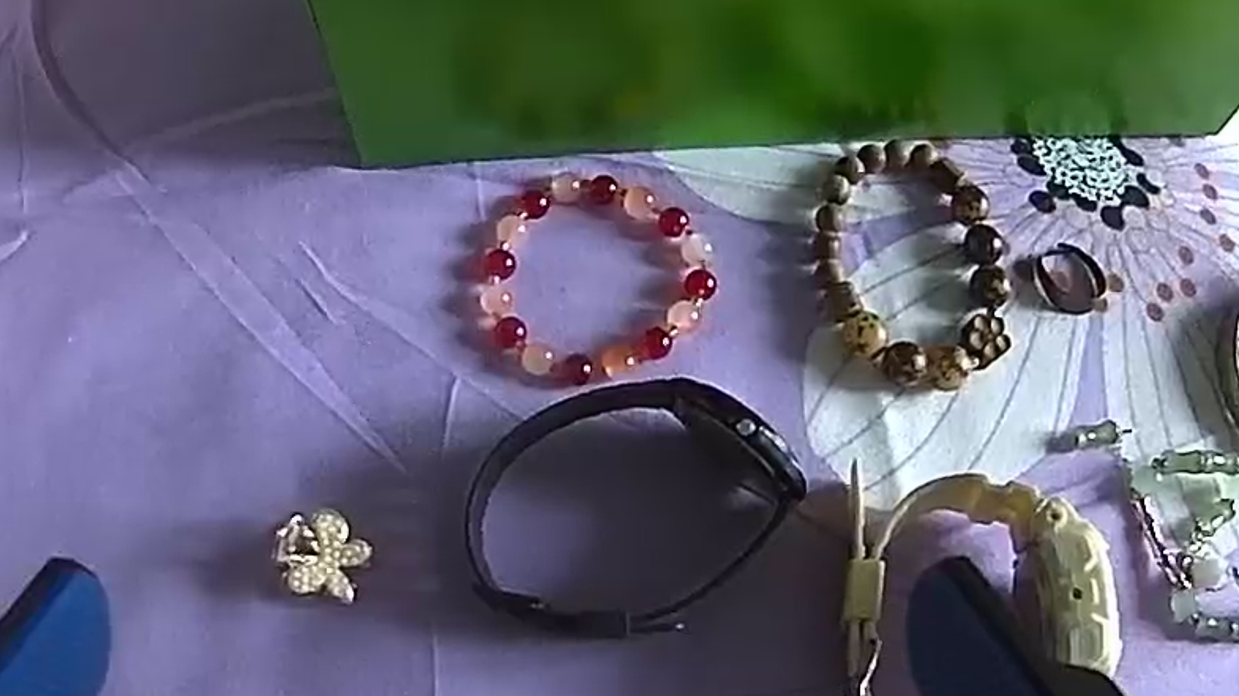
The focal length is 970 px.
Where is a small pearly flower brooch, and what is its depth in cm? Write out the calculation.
Position in the image: (324, 554)
Edge pixels: (273, 547), (368, 561)
Size in pixels = √((368 - 273)² + (561 - 547)²) = 96 px
Actual size ≈ 2.1 cm
Depth = focal length × actual size / size in pixels = 970 × 2.1 / 96 = 21.2 cm
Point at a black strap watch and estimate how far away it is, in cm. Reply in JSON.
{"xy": [632, 512], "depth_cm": 21.8}
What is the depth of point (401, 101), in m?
0.237
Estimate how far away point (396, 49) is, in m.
0.220
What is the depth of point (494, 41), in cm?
21.8
